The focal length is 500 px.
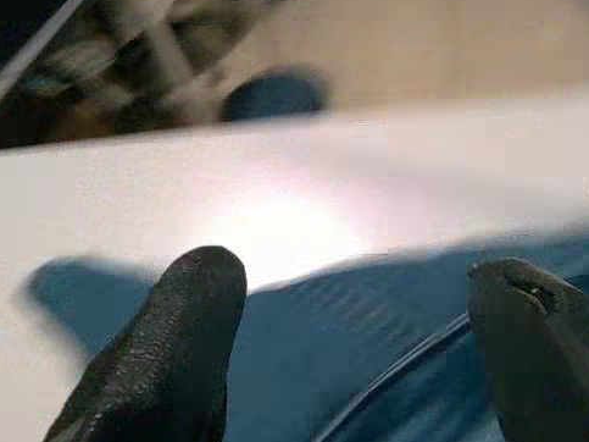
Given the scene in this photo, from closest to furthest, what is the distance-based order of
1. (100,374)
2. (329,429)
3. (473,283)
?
(100,374)
(473,283)
(329,429)

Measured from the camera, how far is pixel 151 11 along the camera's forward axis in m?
0.926

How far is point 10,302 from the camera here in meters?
0.366

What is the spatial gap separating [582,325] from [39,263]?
1.298 feet

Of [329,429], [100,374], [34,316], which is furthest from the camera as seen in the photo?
[34,316]

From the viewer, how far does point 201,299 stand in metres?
0.078

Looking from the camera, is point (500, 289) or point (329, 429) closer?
point (500, 289)

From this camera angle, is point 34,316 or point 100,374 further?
point 34,316

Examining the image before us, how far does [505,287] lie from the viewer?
0.266ft

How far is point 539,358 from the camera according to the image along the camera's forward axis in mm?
70

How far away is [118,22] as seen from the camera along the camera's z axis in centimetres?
89.8

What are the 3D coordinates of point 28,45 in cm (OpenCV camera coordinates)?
(-35.0, -23.0, 67.4)

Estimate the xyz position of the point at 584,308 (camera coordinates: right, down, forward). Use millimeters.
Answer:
(43, 13, 72)

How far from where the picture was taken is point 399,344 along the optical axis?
0.744 feet

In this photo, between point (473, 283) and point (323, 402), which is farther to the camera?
point (323, 402)

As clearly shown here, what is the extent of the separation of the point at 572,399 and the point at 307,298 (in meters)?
0.196

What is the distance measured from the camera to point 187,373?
6.7 centimetres

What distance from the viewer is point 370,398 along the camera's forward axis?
0.211m

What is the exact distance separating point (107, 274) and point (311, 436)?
20.2 centimetres

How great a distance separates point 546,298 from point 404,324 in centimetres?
16.4

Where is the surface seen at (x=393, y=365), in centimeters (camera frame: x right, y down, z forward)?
(4.4, 6.5, 22.0)

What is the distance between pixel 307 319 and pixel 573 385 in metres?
0.190
